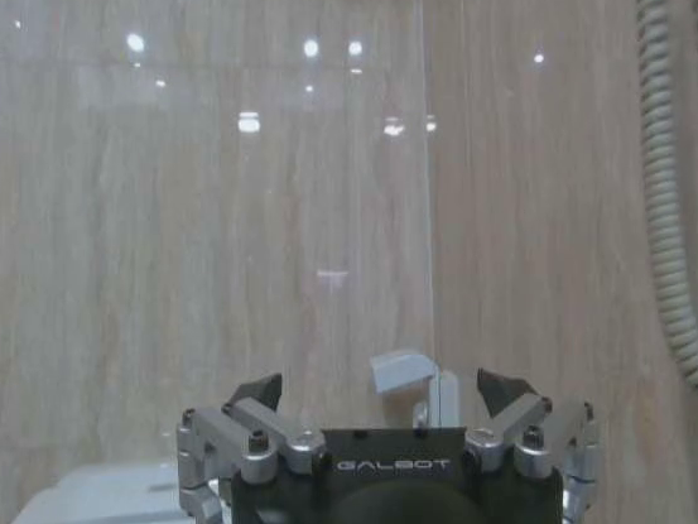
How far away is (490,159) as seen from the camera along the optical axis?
424 mm

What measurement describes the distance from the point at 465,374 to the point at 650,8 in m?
0.373

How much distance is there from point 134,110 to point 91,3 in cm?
17.0

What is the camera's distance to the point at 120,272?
653 mm

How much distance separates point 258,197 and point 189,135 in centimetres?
13.9

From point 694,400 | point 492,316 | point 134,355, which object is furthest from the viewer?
point 134,355

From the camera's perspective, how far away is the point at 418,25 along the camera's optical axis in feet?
2.478

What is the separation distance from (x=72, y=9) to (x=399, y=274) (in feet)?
2.134

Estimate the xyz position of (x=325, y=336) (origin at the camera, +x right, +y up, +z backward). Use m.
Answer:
(-0.036, -0.089, -0.656)

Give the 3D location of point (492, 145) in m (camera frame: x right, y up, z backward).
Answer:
(0.150, 0.090, -0.420)

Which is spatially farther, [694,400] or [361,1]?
[361,1]

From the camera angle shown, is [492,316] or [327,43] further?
[327,43]

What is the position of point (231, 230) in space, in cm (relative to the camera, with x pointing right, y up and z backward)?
(-18.8, 3.8, -67.5)

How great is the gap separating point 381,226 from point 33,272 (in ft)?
1.775

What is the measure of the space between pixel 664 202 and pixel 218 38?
2.324 feet

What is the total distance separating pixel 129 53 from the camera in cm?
71.3

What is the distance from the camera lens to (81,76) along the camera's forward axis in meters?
0.700

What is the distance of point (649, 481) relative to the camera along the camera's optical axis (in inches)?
8.21

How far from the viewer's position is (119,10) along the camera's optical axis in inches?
28.52

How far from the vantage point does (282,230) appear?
2.231ft

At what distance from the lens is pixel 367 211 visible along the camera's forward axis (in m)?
0.693

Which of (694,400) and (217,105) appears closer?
(694,400)

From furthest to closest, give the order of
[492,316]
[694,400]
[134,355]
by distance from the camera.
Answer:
1. [134,355]
2. [492,316]
3. [694,400]
